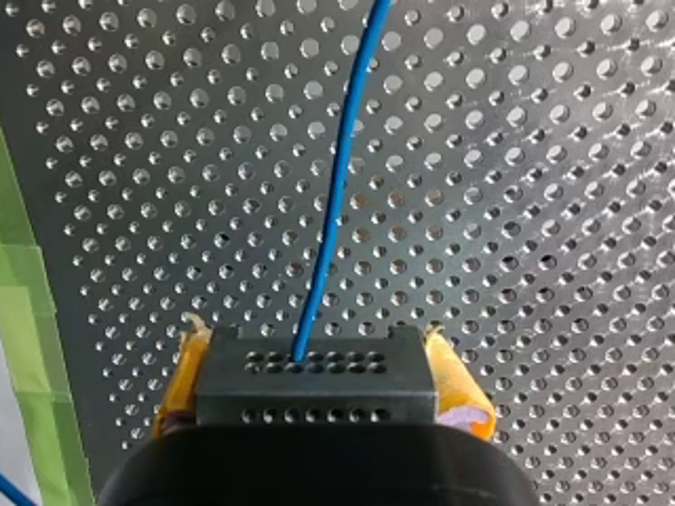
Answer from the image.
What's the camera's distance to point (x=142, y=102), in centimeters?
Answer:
About 33.3 centimeters.
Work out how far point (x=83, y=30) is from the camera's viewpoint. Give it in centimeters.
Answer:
The camera is 32.1 centimeters from point (x=83, y=30).
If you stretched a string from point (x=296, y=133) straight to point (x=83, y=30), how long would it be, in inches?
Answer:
Straight line: 4.7 inches.
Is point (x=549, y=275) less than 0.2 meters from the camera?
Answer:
no
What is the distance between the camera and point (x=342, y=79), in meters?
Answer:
About 0.322 meters.
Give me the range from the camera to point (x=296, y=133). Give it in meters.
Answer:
0.335 meters.
